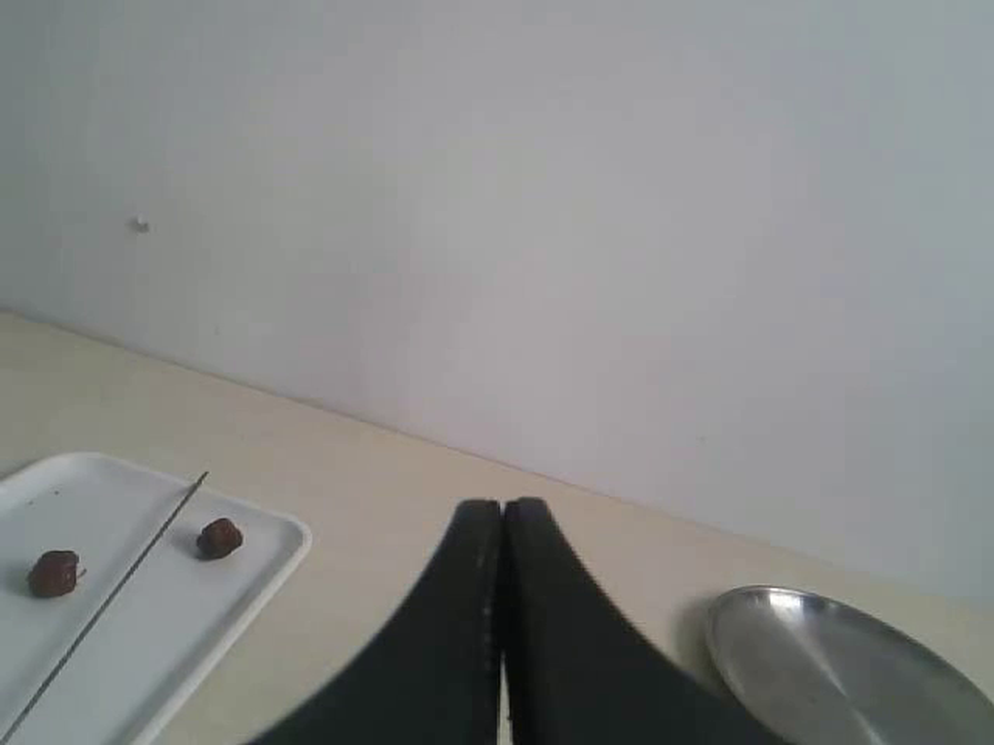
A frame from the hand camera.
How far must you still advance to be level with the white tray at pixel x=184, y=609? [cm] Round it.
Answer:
25
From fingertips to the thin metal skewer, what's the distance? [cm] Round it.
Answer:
35
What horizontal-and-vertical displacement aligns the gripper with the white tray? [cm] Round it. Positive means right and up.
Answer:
(-17, -22)
